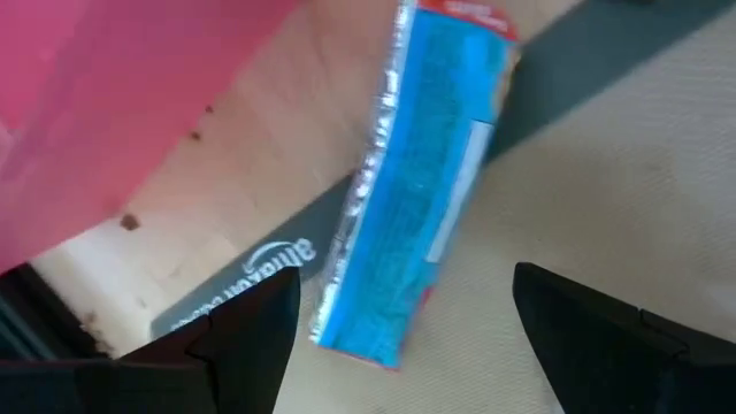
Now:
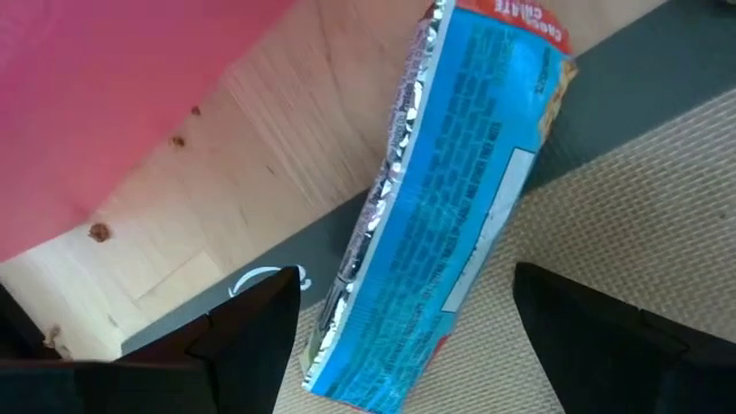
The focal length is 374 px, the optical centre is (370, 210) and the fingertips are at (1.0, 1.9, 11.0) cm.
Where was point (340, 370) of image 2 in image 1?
[343, 322]
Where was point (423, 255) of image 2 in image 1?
[404, 214]
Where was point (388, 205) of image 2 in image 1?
[373, 175]
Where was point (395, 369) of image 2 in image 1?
[389, 317]
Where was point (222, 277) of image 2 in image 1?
[237, 255]
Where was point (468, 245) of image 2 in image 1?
[442, 203]
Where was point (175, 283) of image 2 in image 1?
[196, 264]
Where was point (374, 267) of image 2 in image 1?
[365, 227]
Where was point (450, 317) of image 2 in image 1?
[433, 267]
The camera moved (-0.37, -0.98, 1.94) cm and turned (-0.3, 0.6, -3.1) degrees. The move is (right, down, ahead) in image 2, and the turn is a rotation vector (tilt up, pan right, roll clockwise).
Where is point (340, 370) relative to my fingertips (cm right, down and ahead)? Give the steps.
In image 1: (343, 322)
Lens distortion: small
Corrected for the turn = (343, 322) rotated by (0.3, -0.6, 3.1) degrees = (333, 318)
Shift in y = 318 - 370 = -52 px
Pixels from centre = 318 - 210 = 108 px
Depth = (focal length * move down - pixels from centre * move ahead) / shift = (374 * (-0.98) - 108 * 1.94) / (-52) = (-366.52 - 209.52) / (-52) = -576.04 / (-52) = 11.1 cm
Right of the camera = (x - centre x) * depth / focal length = (340 - 370) * 11.1 / 374 = -0.9 cm
Down from the camera = (y - centre y) * depth / focal length = (370 - 210) * 11.1 / 374 = 4.7 cm
Offset = (right, down, depth) - fingertips = (-0.9, 4.7, 11.1) - (1.0, 1.9, 11.0) = (-1.9, 2.8, 0.1) cm
If I closed now, would that point be between the fingertips? no
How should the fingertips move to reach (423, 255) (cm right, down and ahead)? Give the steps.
In image 1: (404, 214)
Lens distortion: small
Corrected for the turn = (404, 214) rotated by (0.3, -0.6, 3.1) degrees = (400, 214)
Shift in y = 214 - 255 = -41 px
Pixels from centre = 214 - 210 = 4 px
Depth = (focal length * move down - pixels from centre * move ahead) / shift = (374 * (-0.98) - 4 * 1.94) / (-41) = (-366.52 - 7.76) / (-41) = -374.28 / (-41) = 9.1 cm
Right of the camera = (x - centre x) * depth / focal length = (423 - 370) * 9.1 / 374 = 1.3 cm
Down from the camera = (y - centre y) * depth / focal length = (255 - 210) * 9.1 / 374 = 1.1 cm
Offset = (right, down, depth) - fingertips = (1.3, 1.1, 9.1) - (1.0, 1.9, 11.0) = (0.3, -0.8, -1.9) cm
If I closed now, would that point be between the fingertips? maybe
